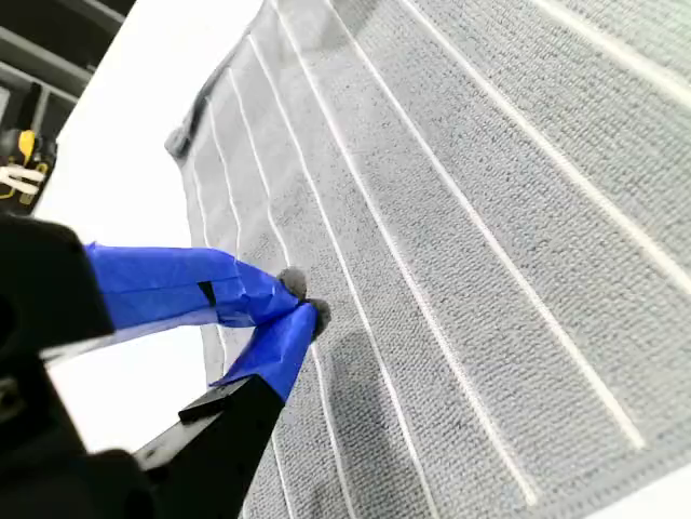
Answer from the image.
Which one is more distant from the lens: pixel x=393, y=464 or pixel x=336, y=239?
Answer: pixel x=336, y=239
which is nearer, pixel x=629, y=501 or the towel at x=486, y=216
Answer: pixel x=629, y=501
How far back from the lens is pixel x=469, y=468? In centimetres, please. No need to be exact.
Answer: approx. 12 centimetres
How far away does pixel x=211, y=415 sit from the point where this was shot? In centimetres, please. No need to be exact.
Answer: approx. 9 centimetres
distance from camera to pixel x=162, y=182? In centimetres, please. No need to be exact.
Answer: approx. 35 centimetres
